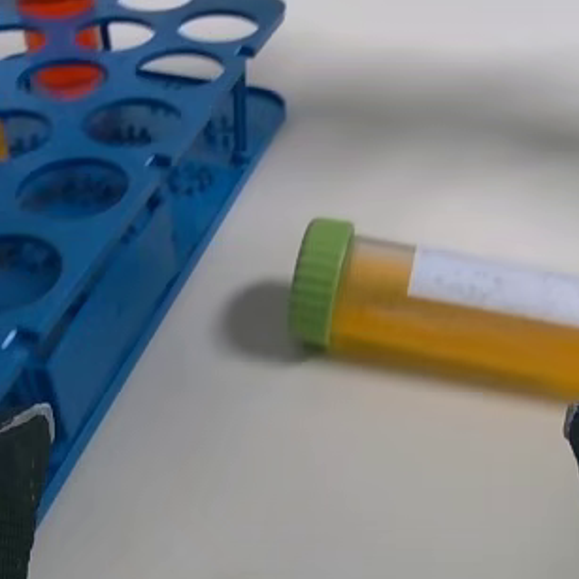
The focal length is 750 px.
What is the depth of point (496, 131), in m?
0.29
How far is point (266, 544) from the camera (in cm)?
16.6
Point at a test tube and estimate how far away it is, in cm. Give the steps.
Location: (436, 310)
Edges: (517, 387), (542, 269)
Size in pixels = √((542 - 517)² + (387 - 269)²) = 121 px
Physical size ≈ 3.2 cm
Depth = focal length · physical size / size in pixels = 750 · 3.2 / 121 = 19.8 cm
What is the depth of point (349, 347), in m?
0.21
